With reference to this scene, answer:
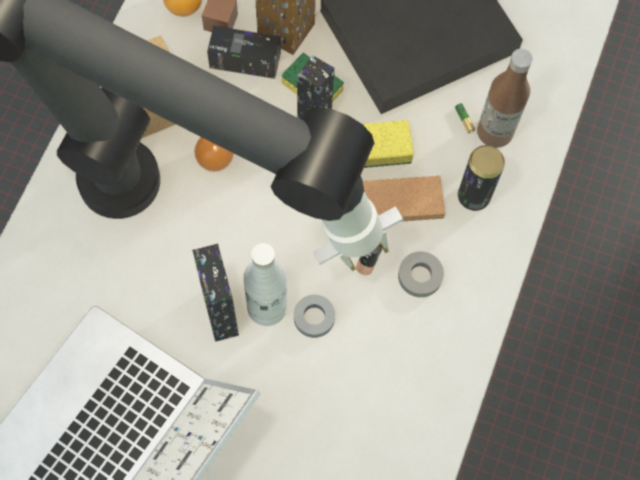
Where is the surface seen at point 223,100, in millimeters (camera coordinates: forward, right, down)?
(1358, -116, -167)

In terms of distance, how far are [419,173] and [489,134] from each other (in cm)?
12.5

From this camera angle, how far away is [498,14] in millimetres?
1851

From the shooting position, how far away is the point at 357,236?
1.514m

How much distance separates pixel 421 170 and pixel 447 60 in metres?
0.185

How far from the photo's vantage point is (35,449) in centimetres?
161.2

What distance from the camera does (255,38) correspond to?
71.29 inches

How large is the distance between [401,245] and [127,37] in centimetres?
58.7

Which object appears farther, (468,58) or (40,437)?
(468,58)

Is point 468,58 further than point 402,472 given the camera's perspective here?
Yes

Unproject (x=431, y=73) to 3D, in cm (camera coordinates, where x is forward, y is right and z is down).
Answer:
(180.9, 17.8, -26.6)

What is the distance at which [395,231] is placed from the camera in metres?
1.756

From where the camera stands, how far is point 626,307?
2.463m

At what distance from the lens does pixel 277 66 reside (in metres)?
1.845

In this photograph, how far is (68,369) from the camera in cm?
165.5

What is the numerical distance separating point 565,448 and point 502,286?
0.756 meters

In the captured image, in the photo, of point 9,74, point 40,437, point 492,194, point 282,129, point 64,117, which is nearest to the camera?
point 282,129
